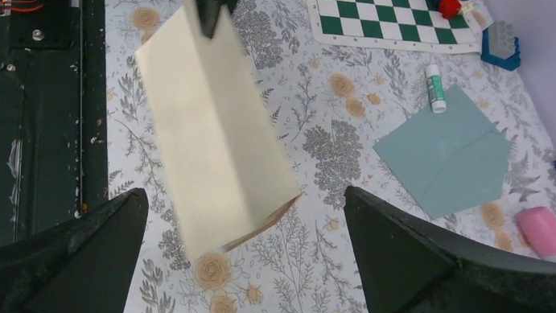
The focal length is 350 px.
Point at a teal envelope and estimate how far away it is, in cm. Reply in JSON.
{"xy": [443, 153], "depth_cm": 52.1}
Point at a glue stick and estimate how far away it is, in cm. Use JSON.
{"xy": [434, 84], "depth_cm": 54.8}
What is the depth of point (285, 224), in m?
0.431
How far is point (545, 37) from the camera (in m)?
0.583
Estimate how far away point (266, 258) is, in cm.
41.1
